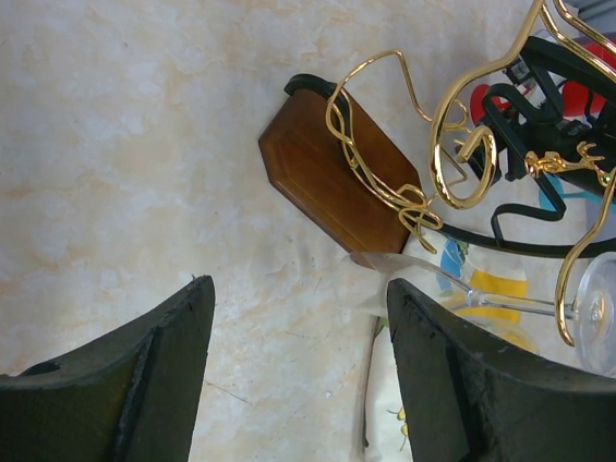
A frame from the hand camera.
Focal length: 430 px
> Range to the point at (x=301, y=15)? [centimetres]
44.5 cm.
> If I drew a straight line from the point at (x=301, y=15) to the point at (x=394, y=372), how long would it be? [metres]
0.399 m.
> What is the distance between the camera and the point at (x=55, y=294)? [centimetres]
32.0 cm.
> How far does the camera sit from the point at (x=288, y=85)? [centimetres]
42.5 cm.
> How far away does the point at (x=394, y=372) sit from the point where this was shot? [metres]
0.477 m.
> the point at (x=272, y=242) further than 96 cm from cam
No.
